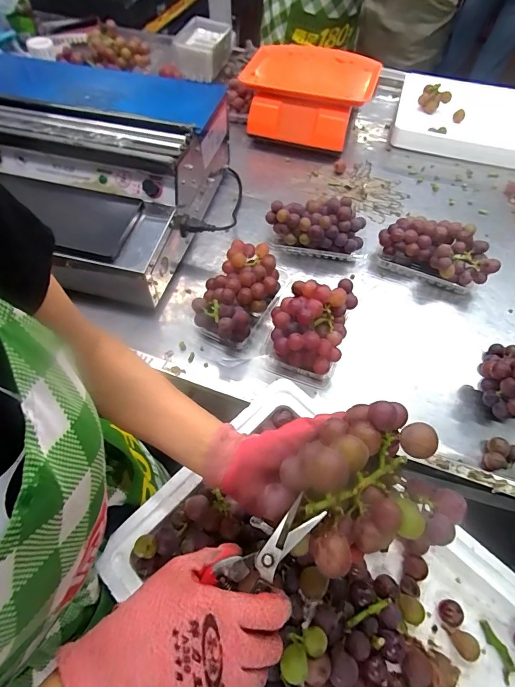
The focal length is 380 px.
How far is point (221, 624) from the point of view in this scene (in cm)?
24.2

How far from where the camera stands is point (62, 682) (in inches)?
8.50

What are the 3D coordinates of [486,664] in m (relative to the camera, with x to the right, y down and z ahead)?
(0.228, 0.318, 0.375)

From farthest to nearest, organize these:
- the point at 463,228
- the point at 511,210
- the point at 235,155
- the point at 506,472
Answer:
the point at 235,155 > the point at 511,210 > the point at 463,228 > the point at 506,472

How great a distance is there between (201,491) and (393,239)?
545 millimetres

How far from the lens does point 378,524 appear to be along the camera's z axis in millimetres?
293

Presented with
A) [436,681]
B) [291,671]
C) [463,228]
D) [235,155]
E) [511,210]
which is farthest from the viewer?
[235,155]

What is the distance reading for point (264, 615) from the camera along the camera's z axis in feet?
0.824

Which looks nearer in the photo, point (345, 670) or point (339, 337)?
point (345, 670)

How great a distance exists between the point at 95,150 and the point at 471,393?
73.6cm

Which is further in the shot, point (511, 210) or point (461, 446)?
point (511, 210)

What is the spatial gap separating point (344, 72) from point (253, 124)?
282 mm

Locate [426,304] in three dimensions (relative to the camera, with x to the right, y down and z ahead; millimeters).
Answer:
(304, -70, 680)

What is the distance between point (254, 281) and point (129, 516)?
374mm

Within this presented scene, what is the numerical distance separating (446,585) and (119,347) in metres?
0.435

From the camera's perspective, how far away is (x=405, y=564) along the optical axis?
419 mm

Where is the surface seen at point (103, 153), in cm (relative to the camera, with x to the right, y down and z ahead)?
(-26.6, -32.6, 65.0)

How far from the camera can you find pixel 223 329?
1.843ft

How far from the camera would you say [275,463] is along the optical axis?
33.0 centimetres

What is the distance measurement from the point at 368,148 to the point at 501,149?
0.304 m

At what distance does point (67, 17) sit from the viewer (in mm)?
1403

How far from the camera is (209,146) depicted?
29.88 inches

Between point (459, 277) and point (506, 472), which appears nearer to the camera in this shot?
point (506, 472)
